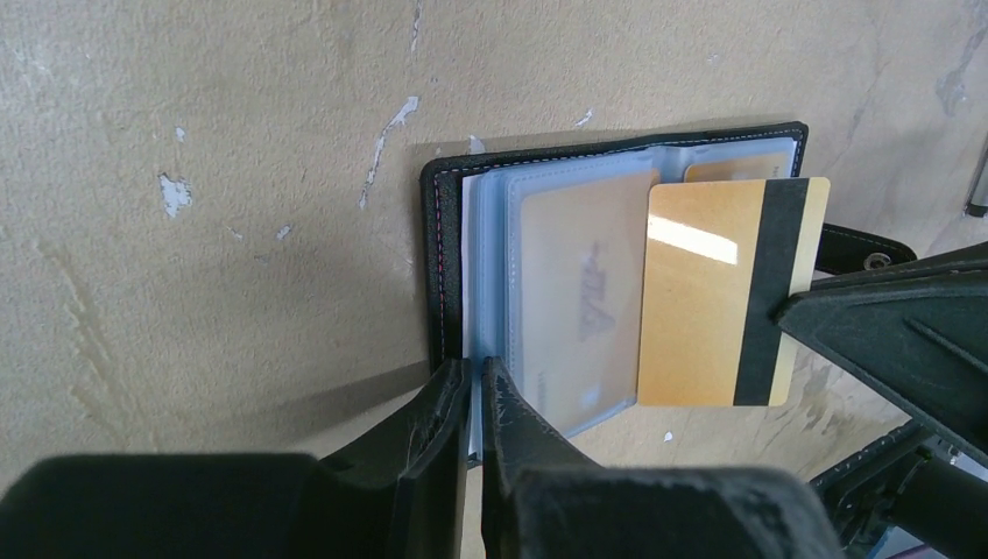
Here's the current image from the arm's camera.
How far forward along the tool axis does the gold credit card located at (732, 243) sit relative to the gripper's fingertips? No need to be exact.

around 0.04 m

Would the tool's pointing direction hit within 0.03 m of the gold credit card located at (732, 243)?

no

